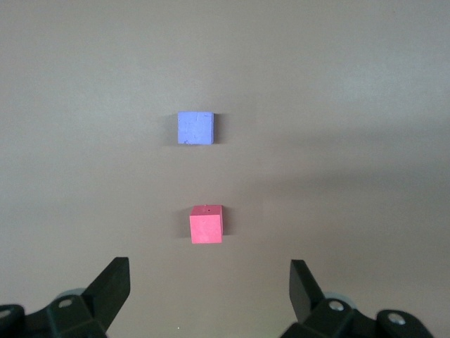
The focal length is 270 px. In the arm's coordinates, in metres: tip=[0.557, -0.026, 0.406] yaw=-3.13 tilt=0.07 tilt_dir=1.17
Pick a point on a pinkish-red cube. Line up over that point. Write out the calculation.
Pinkish-red cube: pixel (207, 225)
Where the gripper would land: (227, 172)
Error right in the image ~ -0.041 m
Error up in the image ~ -0.097 m
Image right, in the arm's axes = (cos(yaw), sin(yaw)) = (cos(-3.13), sin(-3.13)) = (-1.000, -0.012)
Image up, in the arm's axes = (-sin(yaw), cos(yaw)) = (0.012, -1.000)
Move = error right * image right + error up * image up = -0.041 * (-1.000, -0.012) + (-0.097) * (0.012, -1.000) = (0.040, 0.097) m
Goal = tip + move = (0.557, -0.026) + (0.040, 0.097) = (0.597, 0.071) m
Length of the move = sqrt(0.040**2 + 0.097**2) = 0.105 m
Lined up already (within 0.02 m)? 0.105 >= 0.02, so no
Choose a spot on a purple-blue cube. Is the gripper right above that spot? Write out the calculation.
Purple-blue cube: pixel (195, 124)
Where the gripper would land: (227, 172)
Error right in the image ~ -0.055 m
Error up in the image ~ 0.098 m
Image right, in the arm's axes = (cos(yaw), sin(yaw)) = (cos(-3.13), sin(-3.13)) = (-1.000, -0.012)
Image up, in the arm's axes = (-sin(yaw), cos(yaw)) = (0.012, -1.000)
Move = error right * image right + error up * image up = -0.055 * (-1.000, -0.012) + 0.098 * (0.012, -1.000) = (0.056, -0.097) m
Goal = tip + move = (0.557, -0.026) + (0.056, -0.097) = (0.613, -0.123) m
Length of the move = sqrt(0.056**2 + (-0.097)**2) = 0.112 m
Lined up (within 0.02 m)? 0.112 >= 0.02, so no
